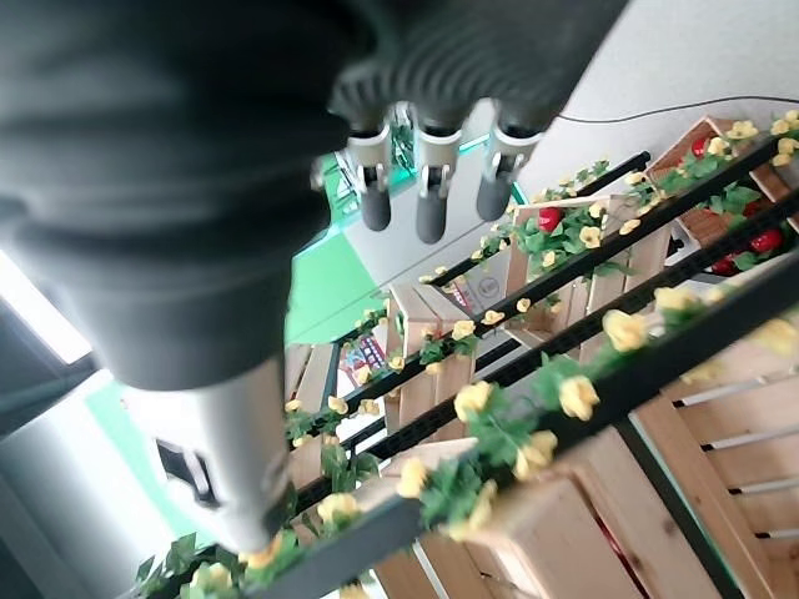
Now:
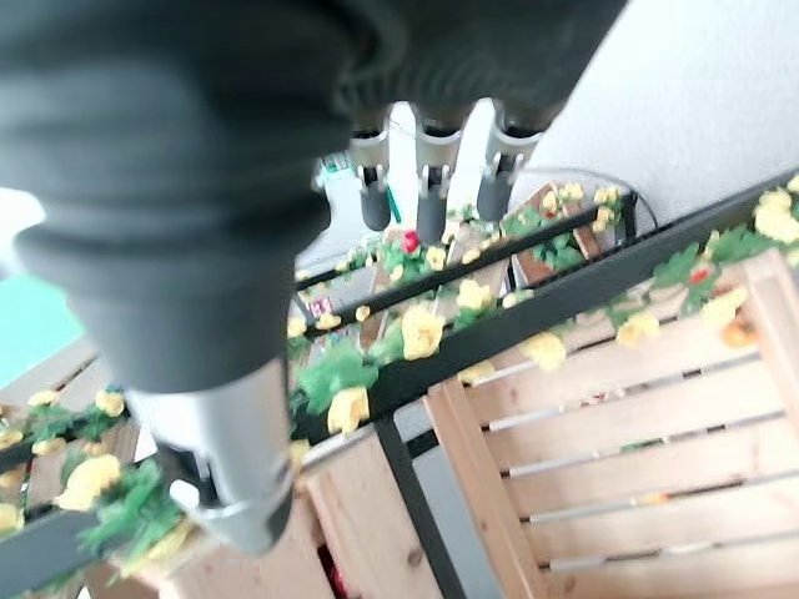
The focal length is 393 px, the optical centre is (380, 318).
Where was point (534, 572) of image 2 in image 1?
[752, 540]
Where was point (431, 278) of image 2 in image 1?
[588, 259]
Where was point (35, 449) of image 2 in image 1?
[294, 444]
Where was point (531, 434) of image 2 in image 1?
[731, 407]
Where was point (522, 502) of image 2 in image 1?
[730, 474]
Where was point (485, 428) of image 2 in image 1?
[677, 403]
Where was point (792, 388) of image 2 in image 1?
out of view
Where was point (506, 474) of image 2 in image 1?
[708, 447]
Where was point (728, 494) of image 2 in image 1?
out of view
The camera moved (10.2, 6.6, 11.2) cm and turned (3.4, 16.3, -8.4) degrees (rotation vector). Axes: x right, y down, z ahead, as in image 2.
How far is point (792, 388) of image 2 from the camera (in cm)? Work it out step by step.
Match in image 1: out of view, so can't triangulate
Estimated depth ≈ 44.8 cm
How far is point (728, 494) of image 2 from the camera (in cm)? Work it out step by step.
Match in image 1: out of view, so can't triangulate
Estimated depth ≈ 52.5 cm
